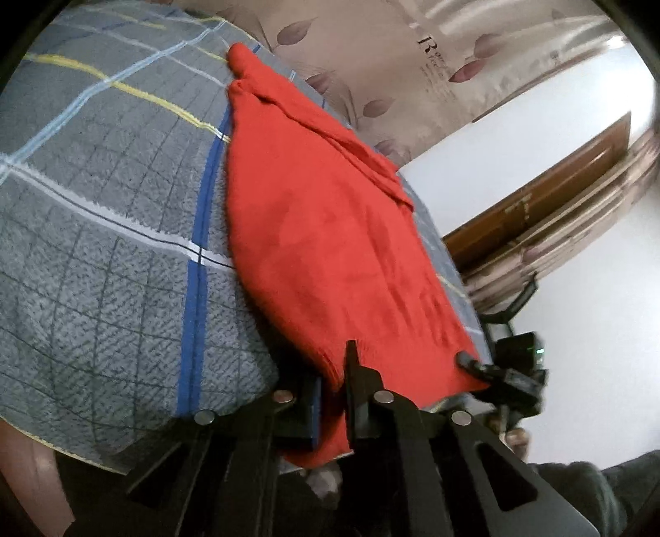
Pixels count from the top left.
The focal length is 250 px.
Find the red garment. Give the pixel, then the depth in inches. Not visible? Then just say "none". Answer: [330, 232], 7.3 in
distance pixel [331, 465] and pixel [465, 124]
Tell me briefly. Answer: They're about 35.4 in apart.
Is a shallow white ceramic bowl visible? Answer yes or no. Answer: No
